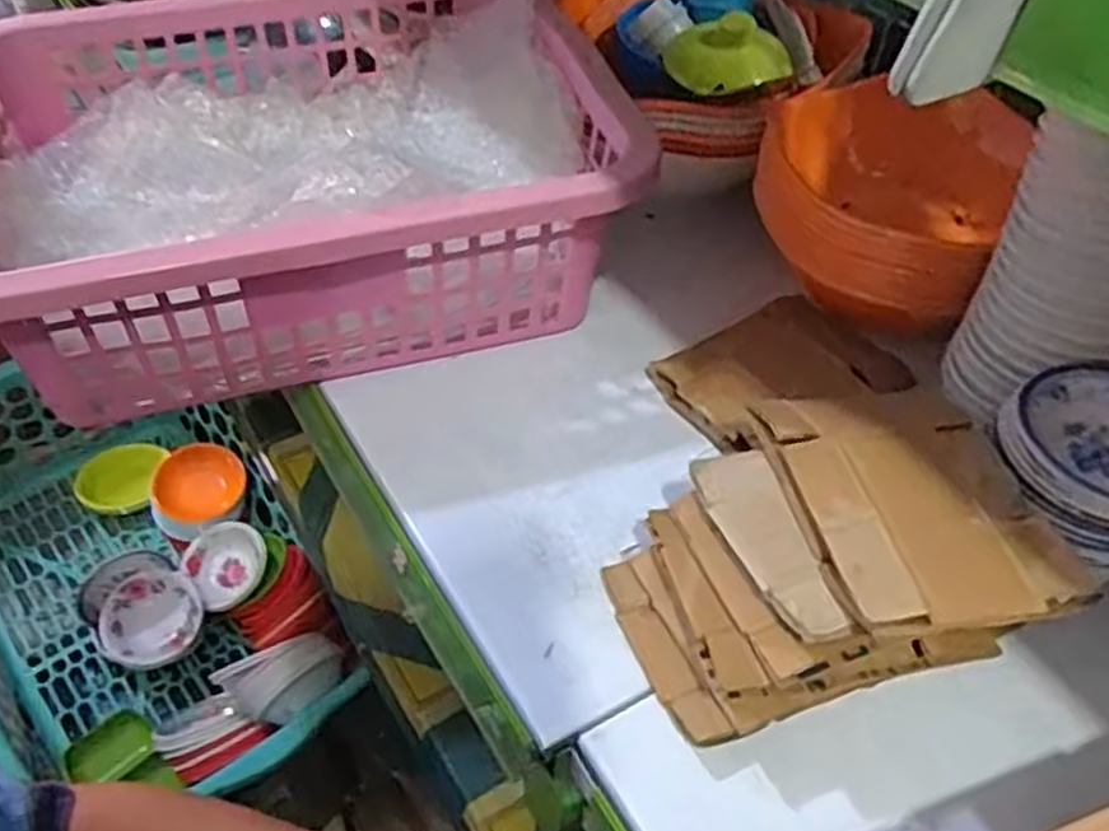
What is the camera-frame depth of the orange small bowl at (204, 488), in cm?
90.6
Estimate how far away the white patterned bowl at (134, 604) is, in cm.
84.7
